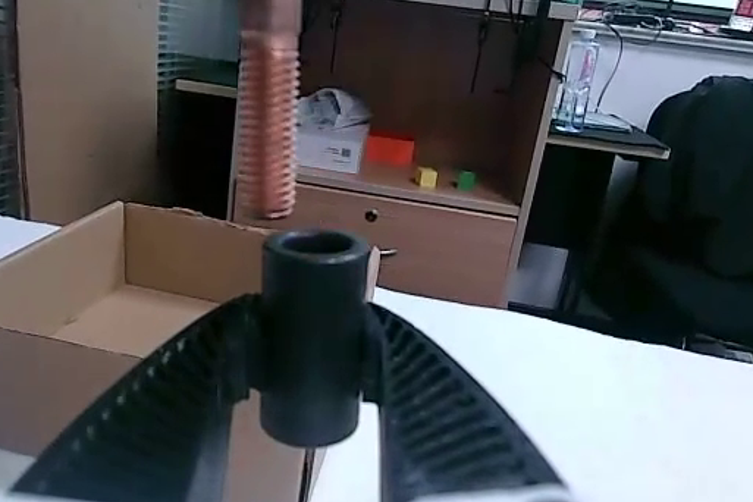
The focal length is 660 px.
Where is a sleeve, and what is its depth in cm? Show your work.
Location: (314, 354)
Edge pixels: (300, 446), (322, 231)
Size in the image = √((322 − 300)² + (446 − 231)²) = 216 px
True size ≈ 4.2 cm
Distance from the camera = focal length × true size / size in the image = 660 × 4.2 / 216 = 12.8 cm
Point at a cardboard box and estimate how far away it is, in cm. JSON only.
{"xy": [40, 375], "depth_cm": 23.6}
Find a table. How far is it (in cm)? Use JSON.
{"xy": [687, 454], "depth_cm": 31.4}
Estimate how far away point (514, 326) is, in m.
0.418
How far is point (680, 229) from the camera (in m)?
1.696
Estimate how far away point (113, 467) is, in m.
0.087
